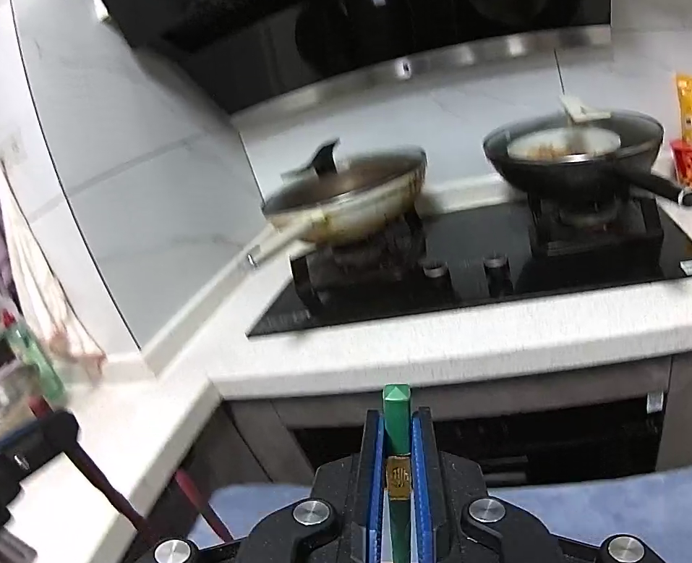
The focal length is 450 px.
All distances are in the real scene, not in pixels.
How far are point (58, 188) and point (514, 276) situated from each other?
0.749 m

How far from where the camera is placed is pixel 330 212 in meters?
0.719

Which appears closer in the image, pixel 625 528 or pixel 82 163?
pixel 625 528

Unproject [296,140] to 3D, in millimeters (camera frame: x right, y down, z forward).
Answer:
(-131, -356, 1098)

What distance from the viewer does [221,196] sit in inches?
40.51

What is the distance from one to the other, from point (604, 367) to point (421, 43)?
2.329ft

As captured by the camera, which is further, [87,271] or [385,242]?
[385,242]

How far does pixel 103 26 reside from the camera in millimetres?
690

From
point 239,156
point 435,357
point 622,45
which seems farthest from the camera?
point 239,156

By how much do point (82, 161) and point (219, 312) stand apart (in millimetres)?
427

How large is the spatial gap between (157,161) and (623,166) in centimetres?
83.0

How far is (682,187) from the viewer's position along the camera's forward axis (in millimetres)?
361

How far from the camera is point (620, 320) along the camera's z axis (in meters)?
0.479

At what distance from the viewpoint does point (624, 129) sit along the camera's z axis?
25.07 inches

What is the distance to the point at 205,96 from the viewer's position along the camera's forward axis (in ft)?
3.295

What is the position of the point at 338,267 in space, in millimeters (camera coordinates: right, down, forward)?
(-16, -27, 867)

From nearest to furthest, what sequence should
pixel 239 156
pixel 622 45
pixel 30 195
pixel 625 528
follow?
pixel 625 528
pixel 30 195
pixel 622 45
pixel 239 156

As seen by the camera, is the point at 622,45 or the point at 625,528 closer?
the point at 625,528

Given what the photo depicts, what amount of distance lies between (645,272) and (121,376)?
90.9 cm

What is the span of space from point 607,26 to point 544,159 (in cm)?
42.5

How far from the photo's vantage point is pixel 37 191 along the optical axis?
0.636 metres

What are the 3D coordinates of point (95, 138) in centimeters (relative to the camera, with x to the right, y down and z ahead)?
(-45.5, -26.1, 68.9)

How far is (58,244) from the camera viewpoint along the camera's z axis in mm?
676
